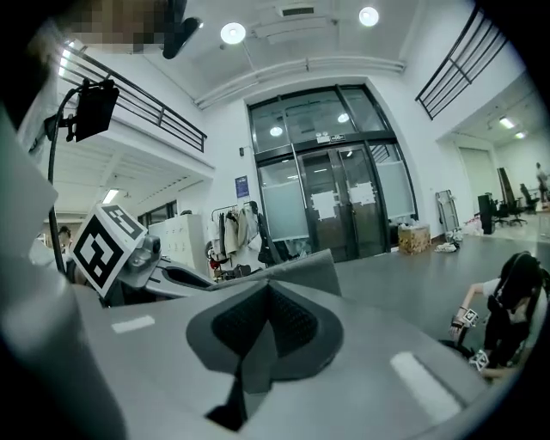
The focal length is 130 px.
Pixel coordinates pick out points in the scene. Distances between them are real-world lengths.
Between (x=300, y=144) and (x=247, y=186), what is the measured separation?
1.565 m

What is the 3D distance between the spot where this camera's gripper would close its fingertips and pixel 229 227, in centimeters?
246.8

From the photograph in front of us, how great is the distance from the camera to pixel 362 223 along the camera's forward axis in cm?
247.8

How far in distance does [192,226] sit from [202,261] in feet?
3.011

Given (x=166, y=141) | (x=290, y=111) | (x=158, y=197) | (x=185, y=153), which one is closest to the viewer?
(x=166, y=141)

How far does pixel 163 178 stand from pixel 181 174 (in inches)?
24.45

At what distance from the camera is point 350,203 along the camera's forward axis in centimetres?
254.3

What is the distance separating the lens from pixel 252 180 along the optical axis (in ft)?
9.104

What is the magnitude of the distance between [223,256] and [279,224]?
56.34 inches

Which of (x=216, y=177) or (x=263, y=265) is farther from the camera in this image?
(x=216, y=177)

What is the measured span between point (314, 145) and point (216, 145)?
2.494 m

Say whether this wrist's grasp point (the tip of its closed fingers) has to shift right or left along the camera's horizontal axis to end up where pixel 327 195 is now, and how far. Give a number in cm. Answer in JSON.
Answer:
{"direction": "right", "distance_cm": 121.4}

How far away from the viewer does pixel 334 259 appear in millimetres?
2642

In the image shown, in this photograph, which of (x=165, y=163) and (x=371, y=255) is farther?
(x=371, y=255)

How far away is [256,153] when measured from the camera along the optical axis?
302.4 centimetres

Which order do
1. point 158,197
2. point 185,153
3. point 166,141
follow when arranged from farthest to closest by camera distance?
point 158,197
point 185,153
point 166,141

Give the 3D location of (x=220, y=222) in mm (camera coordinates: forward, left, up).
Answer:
(2548, 1059, -60)

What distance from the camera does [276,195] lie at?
9.853 ft

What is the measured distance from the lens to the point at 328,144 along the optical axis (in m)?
2.578

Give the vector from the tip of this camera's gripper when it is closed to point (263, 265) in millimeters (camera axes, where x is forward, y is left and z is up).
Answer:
(2263, 161, -832)

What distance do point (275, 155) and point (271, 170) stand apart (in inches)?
14.26

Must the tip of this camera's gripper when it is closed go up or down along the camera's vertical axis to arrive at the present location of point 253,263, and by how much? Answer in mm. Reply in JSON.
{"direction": "down", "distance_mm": 794}

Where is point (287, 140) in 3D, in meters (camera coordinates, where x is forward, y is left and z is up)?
(2.936, -0.378, 1.962)

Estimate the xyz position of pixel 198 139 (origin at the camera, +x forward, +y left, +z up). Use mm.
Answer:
(2799, 1926, 2069)

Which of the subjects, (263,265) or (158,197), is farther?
(158,197)

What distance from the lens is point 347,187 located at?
255.4 centimetres

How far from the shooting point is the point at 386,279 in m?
1.433
